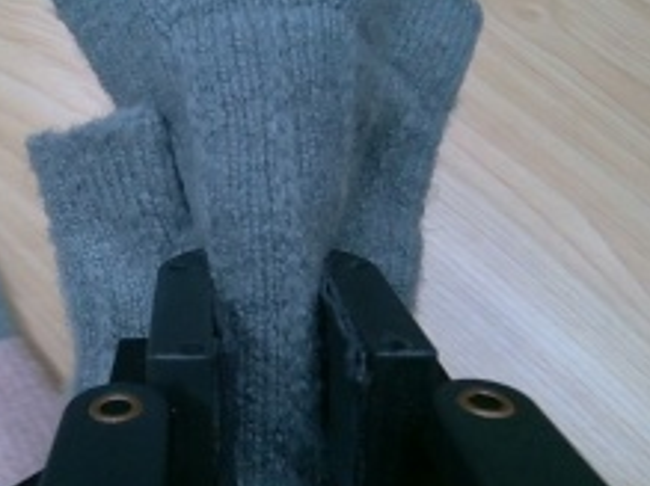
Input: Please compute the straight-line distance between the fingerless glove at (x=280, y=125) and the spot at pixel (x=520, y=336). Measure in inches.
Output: approximately 7.1 inches
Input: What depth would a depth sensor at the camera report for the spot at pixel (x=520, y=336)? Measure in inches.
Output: approximately 9.8 inches
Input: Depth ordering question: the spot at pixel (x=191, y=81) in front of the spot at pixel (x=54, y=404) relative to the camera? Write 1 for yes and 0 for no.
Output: 1
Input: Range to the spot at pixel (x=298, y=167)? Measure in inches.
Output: approximately 3.7 inches
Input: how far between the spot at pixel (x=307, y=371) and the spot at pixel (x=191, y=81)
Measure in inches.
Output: approximately 1.8 inches
